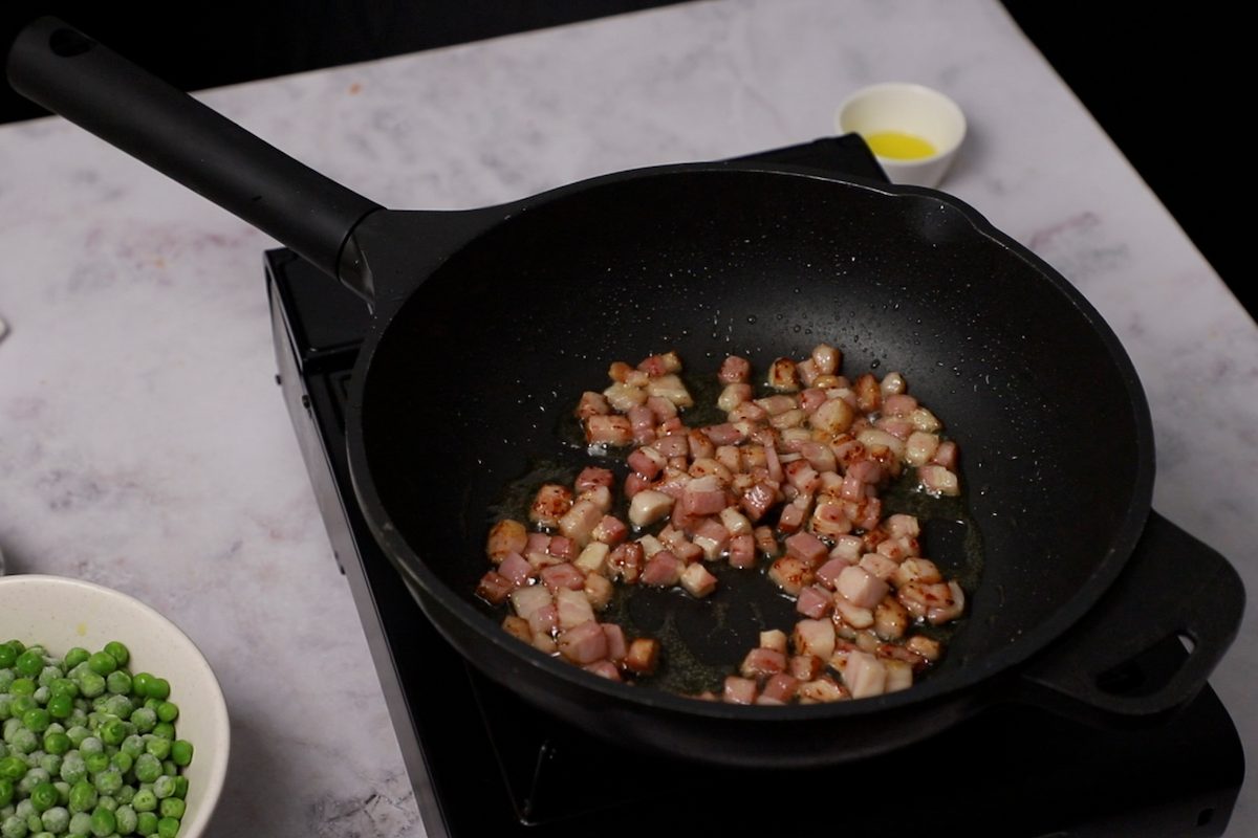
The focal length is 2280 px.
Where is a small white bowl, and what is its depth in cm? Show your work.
Pixel: (906, 120)
Endpoints: (848, 96), (955, 152)
Size in the image = sqrt((955 - 848)^2 + (152 - 96)^2) = 121 px
True size ≈ 6.2 cm
Depth = focal length * true size / size in the image = 2280 * 6.2 / 121 = 116.8 cm
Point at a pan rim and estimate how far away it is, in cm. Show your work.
Pixel: (780, 713)
Endpoints: (352, 481), (1151, 493)
Size in the image = sqrt((1151 - 352)^2 + (493 - 481)^2) = 799 px
True size ≈ 26.7 cm
Depth = focal length * true size / size in the image = 2280 * 26.7 / 799 = 76.2 cm
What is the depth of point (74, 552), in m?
0.99
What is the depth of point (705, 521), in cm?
91.2
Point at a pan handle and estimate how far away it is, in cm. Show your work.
Pixel: (1145, 634)
Endpoints: (1055, 711), (1226, 560)
Size in the image = sqrt((1226 - 1055)^2 + (711 - 560)^2) = 228 px
True size ≈ 7.7 cm
Depth = focal length * true size / size in the image = 2280 * 7.7 / 228 = 77.0 cm
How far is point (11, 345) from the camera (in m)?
1.07
